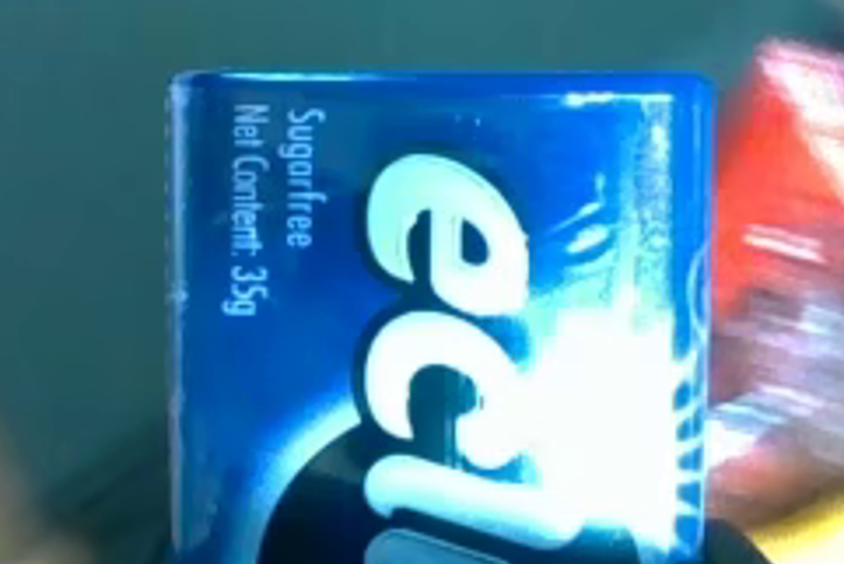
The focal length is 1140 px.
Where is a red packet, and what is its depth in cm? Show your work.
Location: (831, 264)
Opposite edges: (828, 493), (838, 52)
Size in pixels = √((838 − 828)² + (493 − 52)²) = 441 px
Physical size ≈ 9.7 cm
Distance from the camera = focal length × physical size ÷ size in pixels = 1140 × 9.7 ÷ 441 = 25.1 cm
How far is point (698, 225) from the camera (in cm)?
8.1
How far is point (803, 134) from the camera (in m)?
0.253
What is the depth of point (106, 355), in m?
0.219
